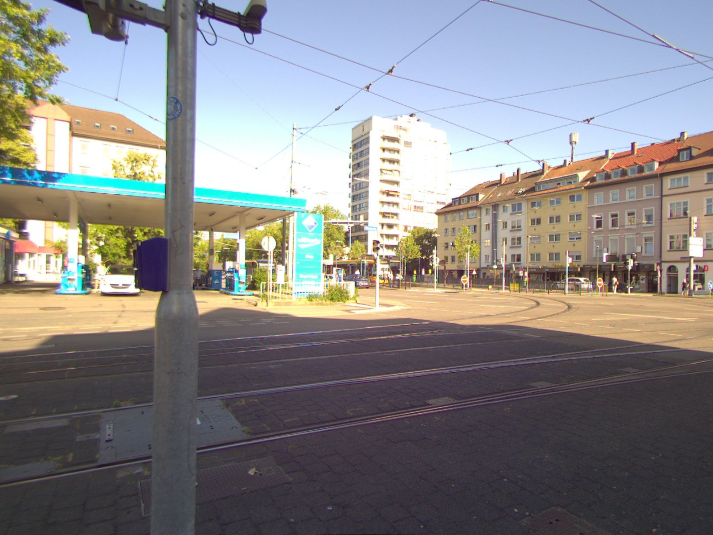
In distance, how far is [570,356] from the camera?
7170 millimetres

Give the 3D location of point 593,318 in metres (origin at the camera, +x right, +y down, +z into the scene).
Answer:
(7.33, 1.52, 13.36)

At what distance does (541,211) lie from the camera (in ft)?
227

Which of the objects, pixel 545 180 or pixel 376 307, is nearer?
pixel 376 307

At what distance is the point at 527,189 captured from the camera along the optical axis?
71510mm

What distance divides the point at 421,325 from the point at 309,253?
976 cm

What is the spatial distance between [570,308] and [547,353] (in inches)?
434

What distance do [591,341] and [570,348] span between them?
117cm

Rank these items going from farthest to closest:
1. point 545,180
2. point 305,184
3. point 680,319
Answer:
1. point 545,180
2. point 305,184
3. point 680,319

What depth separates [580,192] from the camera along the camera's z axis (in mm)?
63245

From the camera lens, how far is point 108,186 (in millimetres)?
19849

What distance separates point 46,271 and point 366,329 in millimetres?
43196

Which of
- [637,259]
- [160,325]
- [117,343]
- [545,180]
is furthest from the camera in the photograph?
[545,180]

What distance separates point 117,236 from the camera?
140 ft

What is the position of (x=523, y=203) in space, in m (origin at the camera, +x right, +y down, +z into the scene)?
(27.78, -10.26, 72.06)

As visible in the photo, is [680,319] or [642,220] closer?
[680,319]

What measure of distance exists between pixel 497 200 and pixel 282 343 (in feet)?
246

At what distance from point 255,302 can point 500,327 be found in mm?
10287

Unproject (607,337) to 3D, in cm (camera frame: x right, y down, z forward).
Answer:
(547, 147, 939)

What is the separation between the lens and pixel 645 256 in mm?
55157

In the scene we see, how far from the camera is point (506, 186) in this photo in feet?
259

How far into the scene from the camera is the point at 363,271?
2001 inches
